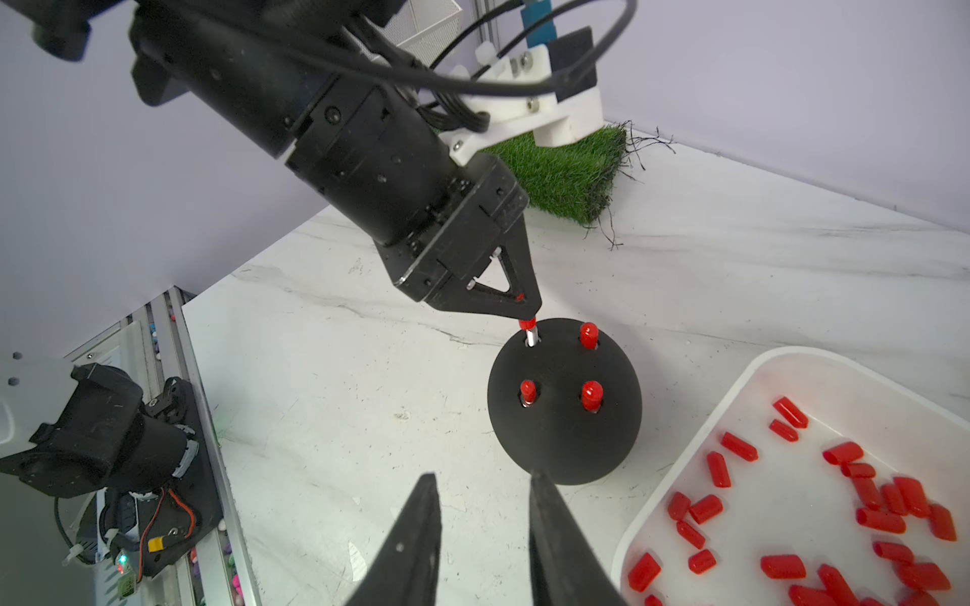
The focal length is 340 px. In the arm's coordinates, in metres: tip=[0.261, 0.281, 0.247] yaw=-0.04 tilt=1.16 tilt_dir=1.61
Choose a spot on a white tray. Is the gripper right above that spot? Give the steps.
White tray: pixel (789, 501)
Spot straight below the gripper: (533, 560)
Error right in the image ≈ 0.194 m
Error up in the image ≈ 0.032 m
Image right, in the arm's axes = (cos(yaw), sin(yaw)) = (cos(-0.04), sin(-0.04)) = (0.999, -0.040)
Image up, in the arm's axes = (-sin(yaw), cos(yaw)) = (0.040, 0.999)
Move = error right × image right + error up × image up = 0.194 × (0.999, -0.040) + 0.032 × (0.040, 0.999) = (0.195, 0.024) m
Goal = tip + move = (0.261, 0.281) + (0.195, 0.024) = (0.456, 0.305) m
Distance to move = √(0.195² + 0.024²) = 0.196 m
Lined up (within 0.02 m)? 0.196 ≥ 0.02, so no
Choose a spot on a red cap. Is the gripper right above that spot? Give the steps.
Red cap: pixel (591, 390)
Spot straight below the gripper: (533, 560)
Error right in the image ≈ 0.049 m
Error up in the image ≈ 0.070 m
Image right, in the arm's axes = (cos(yaw), sin(yaw)) = (cos(-0.04), sin(-0.04)) = (0.999, -0.040)
Image up, in the arm's axes = (-sin(yaw), cos(yaw)) = (0.040, 0.999)
Move = error right × image right + error up × image up = 0.049 × (0.999, -0.040) + 0.070 × (0.040, 0.999) = (0.052, 0.068) m
Goal = tip + move = (0.261, 0.281) + (0.052, 0.068) = (0.313, 0.349) m
Distance to move = √(0.052² + 0.068²) = 0.086 m
Lined up (within 0.02 m)? 0.086 ≥ 0.02, so no
